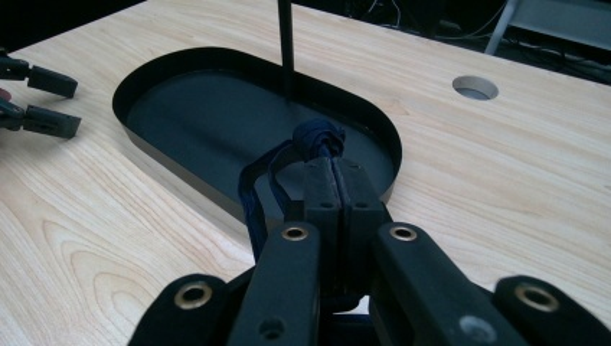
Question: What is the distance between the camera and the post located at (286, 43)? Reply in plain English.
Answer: The distance between the lens and the post located at (286, 43) is 11.3in.

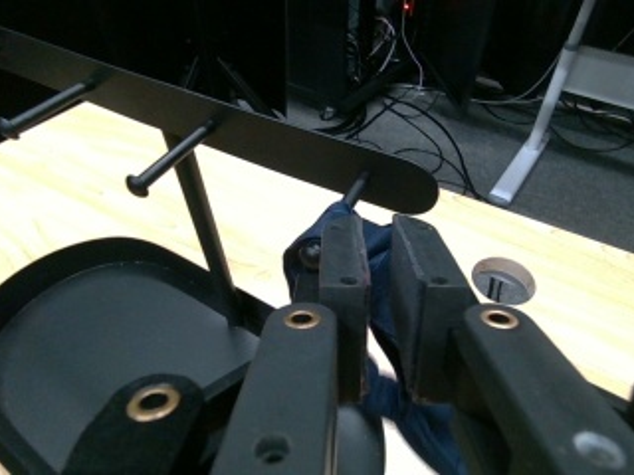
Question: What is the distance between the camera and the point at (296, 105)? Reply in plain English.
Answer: The distance between the lens and the point at (296, 105) is 66.7in.

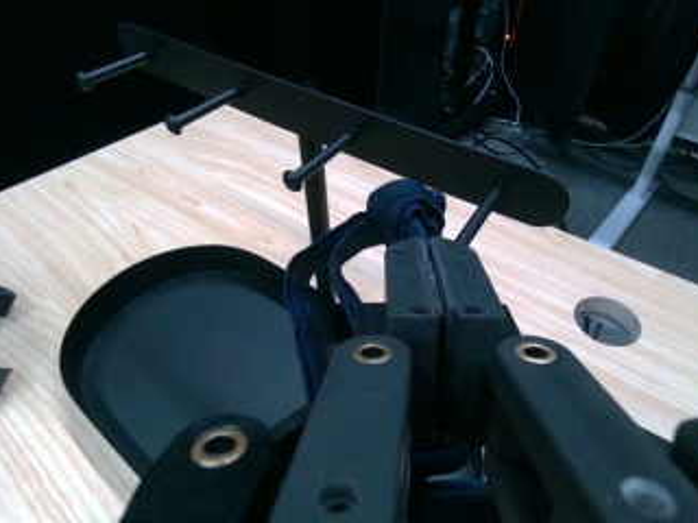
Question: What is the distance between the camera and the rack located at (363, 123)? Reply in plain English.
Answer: The distance between the lens and the rack located at (363, 123) is 7.6in.

